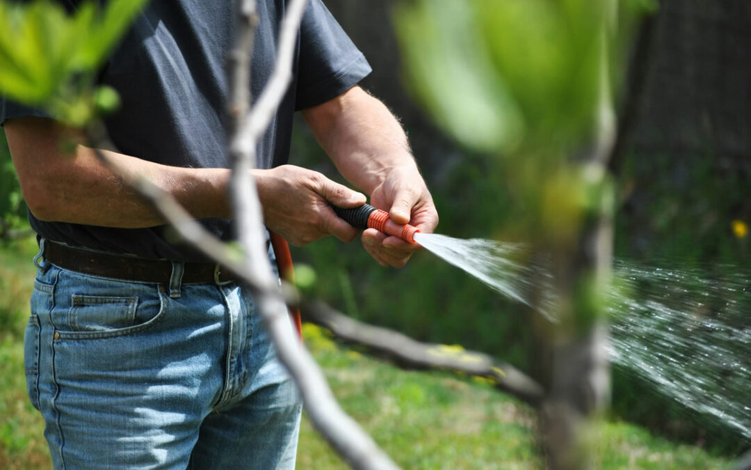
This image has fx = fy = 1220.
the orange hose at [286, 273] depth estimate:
5.2 feet.
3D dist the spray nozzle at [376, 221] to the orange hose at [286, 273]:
0.7 feet.
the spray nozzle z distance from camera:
4.7 feet.
